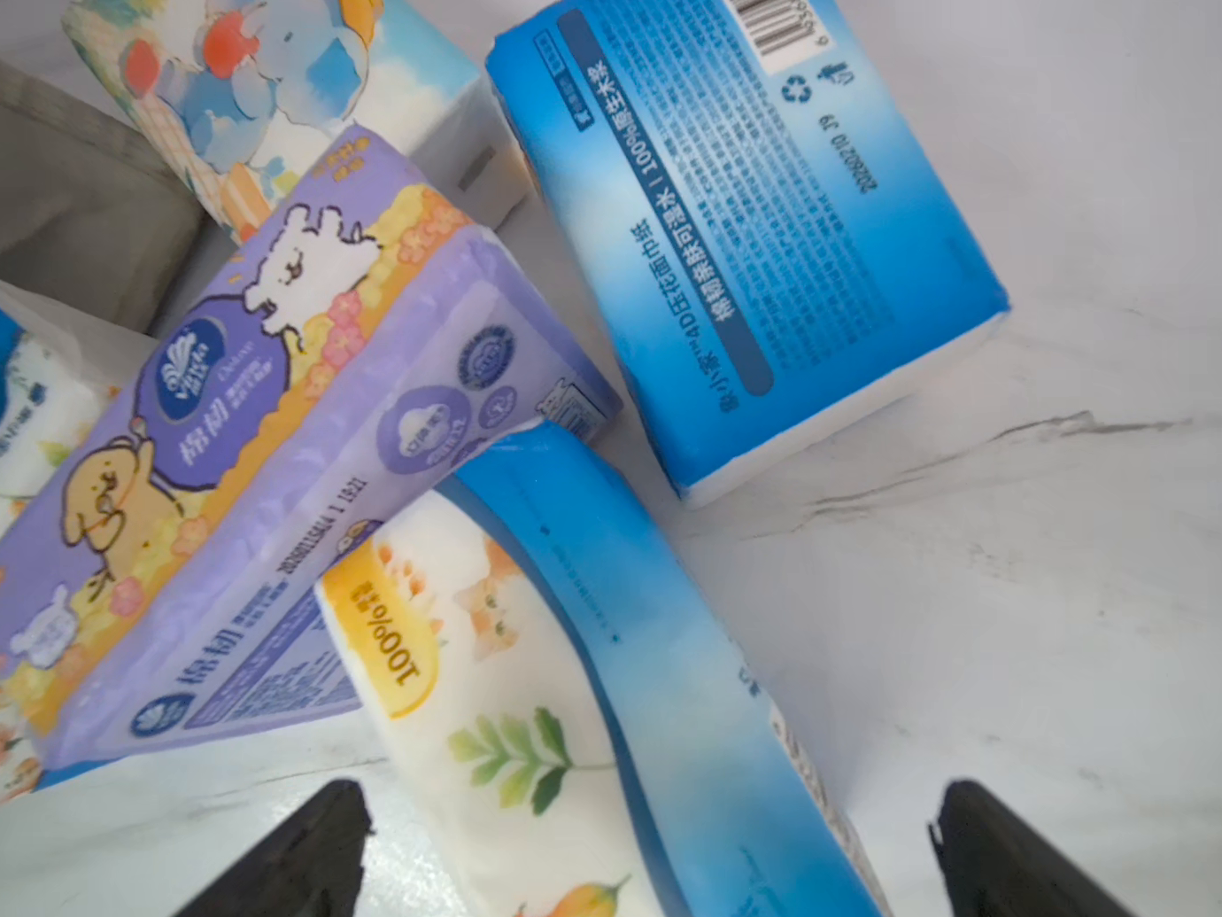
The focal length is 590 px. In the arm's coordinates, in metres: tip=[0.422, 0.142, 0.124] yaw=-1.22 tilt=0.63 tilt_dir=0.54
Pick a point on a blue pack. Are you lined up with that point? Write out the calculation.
Blue pack: at (789, 272)
Where the gripper would land if lowered straight down: (659, 801)
Error right in the picture ≈ 0.027 m
Error up in the picture ≈ 0.104 m
Picture right, in the arm's axes = (cos(yaw), sin(yaw)) = (cos(-1.22), sin(-1.22)) = (0.344, -0.939)
Picture up, in the arm's axes = (-sin(yaw), cos(yaw)) = (0.939, 0.344)
Move = error right * picture right + error up * picture up = 0.027 * (0.344, -0.939) + 0.104 * (0.939, 0.344) = (0.107, 0.010) m
Goal = tip + move = (0.422, 0.142) + (0.107, 0.010) = (0.529, 0.152) m
Distance to move = sqrt(0.107^2 + 0.010^2) = 0.107 m
Lined up (within 0.02 m)? 0.107 >= 0.02, so no
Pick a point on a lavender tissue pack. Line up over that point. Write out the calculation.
Lavender tissue pack: at (370, 342)
Where the gripper would land if lowered straight down: (659, 801)
Error right in the picture ≈ -0.058 m
Error up in the picture ≈ 0.079 m
Picture right, in the arm's axes = (cos(yaw), sin(yaw)) = (cos(-1.22), sin(-1.22)) = (0.344, -0.939)
Picture up, in the arm's axes = (-sin(yaw), cos(yaw)) = (0.939, 0.344)
Move = error right * picture right + error up * picture up = -0.058 * (0.344, -0.939) + 0.079 * (0.939, 0.344) = (0.054, 0.082) m
Goal = tip + move = (0.422, 0.142) + (0.054, 0.082) = (0.476, 0.224) m
Distance to move = sqrt(0.054^2 + 0.082^2) = 0.098 m
Lined up to begin with (within 0.02 m)? 0.098 >= 0.02, so no
